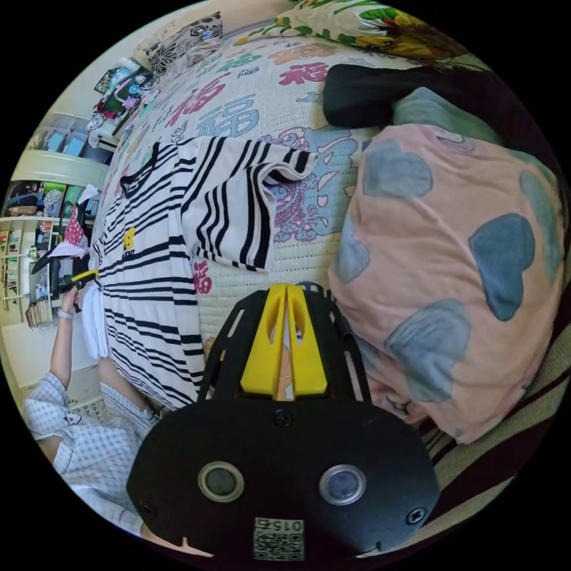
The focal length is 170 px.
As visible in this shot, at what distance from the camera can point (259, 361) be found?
6.8 centimetres

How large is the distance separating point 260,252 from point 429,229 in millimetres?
164

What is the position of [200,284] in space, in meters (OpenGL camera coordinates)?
(-0.120, 0.010, -0.216)

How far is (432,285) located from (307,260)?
123 mm

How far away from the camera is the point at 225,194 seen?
0.624 feet

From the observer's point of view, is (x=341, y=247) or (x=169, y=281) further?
(x=169, y=281)

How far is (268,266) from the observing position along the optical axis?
187 millimetres

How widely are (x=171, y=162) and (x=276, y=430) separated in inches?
16.67

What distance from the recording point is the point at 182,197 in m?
0.213

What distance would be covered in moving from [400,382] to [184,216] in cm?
32.3

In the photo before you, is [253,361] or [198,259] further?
[198,259]

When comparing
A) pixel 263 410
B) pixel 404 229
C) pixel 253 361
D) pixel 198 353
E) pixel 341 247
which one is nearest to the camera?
pixel 263 410

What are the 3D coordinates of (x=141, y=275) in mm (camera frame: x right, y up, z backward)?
(-300, 31, -268)

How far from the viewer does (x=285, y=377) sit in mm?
189

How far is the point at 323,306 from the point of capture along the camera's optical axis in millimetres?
97

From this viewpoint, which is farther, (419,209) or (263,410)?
(419,209)

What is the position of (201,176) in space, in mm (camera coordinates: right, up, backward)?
(-133, 179, -205)

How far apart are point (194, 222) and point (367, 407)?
0.883 ft

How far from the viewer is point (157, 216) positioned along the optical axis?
242mm

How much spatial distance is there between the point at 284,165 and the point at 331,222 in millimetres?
82

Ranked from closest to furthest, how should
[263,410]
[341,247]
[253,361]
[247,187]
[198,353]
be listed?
[263,410], [253,361], [341,247], [247,187], [198,353]

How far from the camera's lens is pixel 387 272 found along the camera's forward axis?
10.0 cm

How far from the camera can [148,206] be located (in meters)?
0.252
